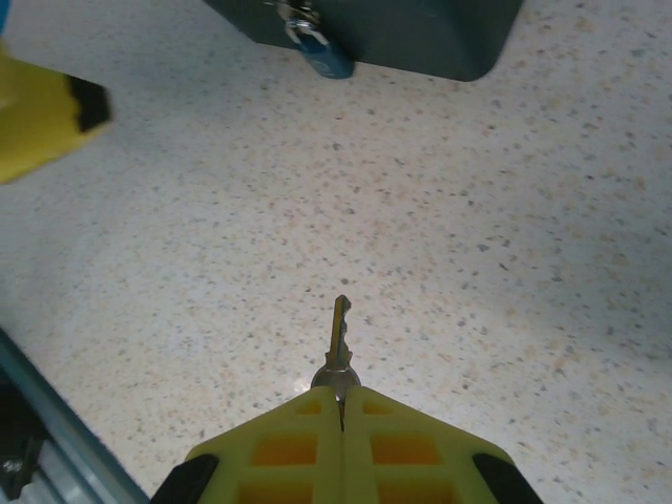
Check whether the distance from the camera to the surface at column 245, row 461 exceeds 10 cm. (Y/N)
=> N
Estimate the distance from the camera to the padlock at column 318, row 50. Round it.
=> The padlock at column 318, row 50 appears at a camera distance of 21 cm.
Which is the more distant of the surface at column 186, row 225 and the bench at column 504, row 210?
=> Between the surface at column 186, row 225 and the bench at column 504, row 210, the more distant from the lens is the surface at column 186, row 225.
What is the true 3D distance from the bench at column 504, row 210 to the painted tin at column 420, row 32? Round it.
=> Straight-line distance, the bench at column 504, row 210 to the painted tin at column 420, row 32: 8 cm.
Depth estimate for the painted tin at column 420, row 32, please. Round it.
=> The painted tin at column 420, row 32 has a depth from the camera of 16 cm.
Is the surface at column 475, row 106 at less than 10 cm from the camera? (Y/N)
=> N
